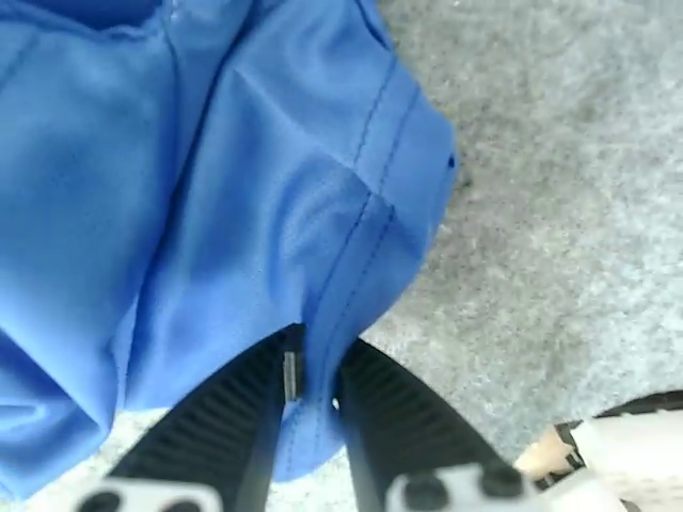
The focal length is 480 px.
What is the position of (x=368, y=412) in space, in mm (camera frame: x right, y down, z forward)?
(6, 32, 99)

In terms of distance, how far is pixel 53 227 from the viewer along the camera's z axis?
93 mm

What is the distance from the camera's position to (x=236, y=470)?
0.271 feet

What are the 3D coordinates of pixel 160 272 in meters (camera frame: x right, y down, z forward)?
(-0.046, 0.004, 0.124)

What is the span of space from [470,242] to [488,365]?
0.053 m

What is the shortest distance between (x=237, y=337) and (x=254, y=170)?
48 millimetres

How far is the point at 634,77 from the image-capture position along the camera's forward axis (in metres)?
0.129

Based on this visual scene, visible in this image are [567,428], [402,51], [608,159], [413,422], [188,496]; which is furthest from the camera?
[567,428]

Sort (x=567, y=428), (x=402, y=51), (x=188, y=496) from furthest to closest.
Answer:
(x=567, y=428) → (x=402, y=51) → (x=188, y=496)

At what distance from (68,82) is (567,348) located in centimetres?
17.1

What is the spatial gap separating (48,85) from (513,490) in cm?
10.4

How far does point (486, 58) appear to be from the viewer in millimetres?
122

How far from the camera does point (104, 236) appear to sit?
10.0 centimetres

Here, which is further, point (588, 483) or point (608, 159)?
point (588, 483)

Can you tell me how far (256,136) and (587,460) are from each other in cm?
18.6

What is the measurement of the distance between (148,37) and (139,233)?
40mm

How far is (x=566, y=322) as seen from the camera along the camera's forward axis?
0.169 meters

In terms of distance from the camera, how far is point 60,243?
0.095 metres

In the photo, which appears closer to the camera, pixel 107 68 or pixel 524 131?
pixel 107 68

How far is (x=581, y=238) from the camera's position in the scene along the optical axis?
15.3 cm

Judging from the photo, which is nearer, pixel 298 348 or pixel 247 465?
pixel 247 465

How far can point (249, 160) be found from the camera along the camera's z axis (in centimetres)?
11.7

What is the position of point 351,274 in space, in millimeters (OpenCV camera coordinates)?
(3, 5, 127)
